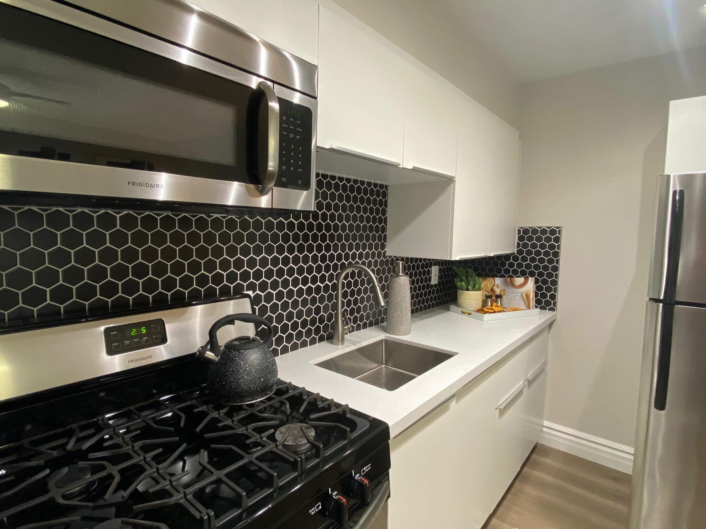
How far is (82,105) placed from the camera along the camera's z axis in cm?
63

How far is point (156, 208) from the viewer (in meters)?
0.82

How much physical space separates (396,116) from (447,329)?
1048 mm

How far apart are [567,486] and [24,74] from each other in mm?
2765

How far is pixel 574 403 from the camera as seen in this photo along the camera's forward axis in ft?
8.01

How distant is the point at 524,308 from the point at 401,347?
113cm

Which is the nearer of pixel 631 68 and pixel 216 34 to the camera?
pixel 216 34

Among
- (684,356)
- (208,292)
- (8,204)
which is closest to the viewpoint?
(8,204)

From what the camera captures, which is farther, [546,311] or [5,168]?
[546,311]

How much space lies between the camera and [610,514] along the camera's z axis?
1.89 meters

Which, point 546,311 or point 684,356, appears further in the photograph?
point 546,311

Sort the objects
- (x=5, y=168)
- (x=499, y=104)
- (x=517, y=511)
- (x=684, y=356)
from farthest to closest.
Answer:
(x=499, y=104)
(x=517, y=511)
(x=684, y=356)
(x=5, y=168)

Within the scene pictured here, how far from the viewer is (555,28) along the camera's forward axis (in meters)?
1.90

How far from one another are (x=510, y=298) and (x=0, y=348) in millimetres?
2348

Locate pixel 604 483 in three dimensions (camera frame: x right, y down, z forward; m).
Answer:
(1.44, 1.26, 2.14)

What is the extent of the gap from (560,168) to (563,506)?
1971 mm

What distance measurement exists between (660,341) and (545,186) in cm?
132

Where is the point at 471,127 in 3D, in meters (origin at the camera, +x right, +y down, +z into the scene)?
(0.57, -0.66, 1.79)

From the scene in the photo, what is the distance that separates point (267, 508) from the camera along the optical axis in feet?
2.01

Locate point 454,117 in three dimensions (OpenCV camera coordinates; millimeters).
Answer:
(448, -649, 1644)

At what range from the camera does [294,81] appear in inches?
36.5

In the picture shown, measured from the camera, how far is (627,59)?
2.17 m

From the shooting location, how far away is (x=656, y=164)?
2.12 metres
